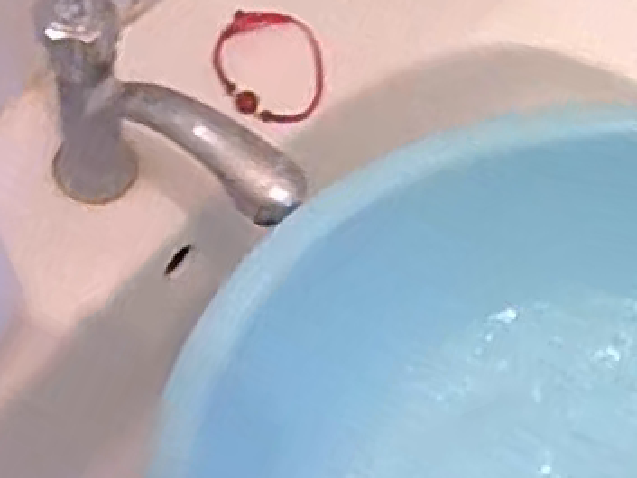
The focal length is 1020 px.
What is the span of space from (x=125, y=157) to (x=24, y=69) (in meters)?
0.066

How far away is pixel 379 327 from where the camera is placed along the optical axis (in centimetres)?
46.4

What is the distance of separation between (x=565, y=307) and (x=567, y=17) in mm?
200

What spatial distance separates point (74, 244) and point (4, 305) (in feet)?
0.200

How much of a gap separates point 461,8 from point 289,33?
103 mm

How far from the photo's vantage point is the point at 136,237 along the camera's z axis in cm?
50.6

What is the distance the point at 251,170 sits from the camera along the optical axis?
0.408 m

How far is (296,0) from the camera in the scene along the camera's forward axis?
1.925ft

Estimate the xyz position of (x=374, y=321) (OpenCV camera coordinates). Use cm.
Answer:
(2.5, 3.8, 46.3)

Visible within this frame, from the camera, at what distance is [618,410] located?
46.2 centimetres

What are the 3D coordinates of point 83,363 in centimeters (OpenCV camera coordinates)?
(-11.4, 6.0, 48.0)

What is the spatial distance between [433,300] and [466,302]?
0.015m

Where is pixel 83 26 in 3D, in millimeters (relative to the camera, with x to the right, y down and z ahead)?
(-95, -85, 408)

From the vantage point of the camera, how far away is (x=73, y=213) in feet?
1.641

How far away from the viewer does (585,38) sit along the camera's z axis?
1.948ft

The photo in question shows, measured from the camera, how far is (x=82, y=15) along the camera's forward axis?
405mm

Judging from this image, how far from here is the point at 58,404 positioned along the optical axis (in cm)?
47.1

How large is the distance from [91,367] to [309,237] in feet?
0.502
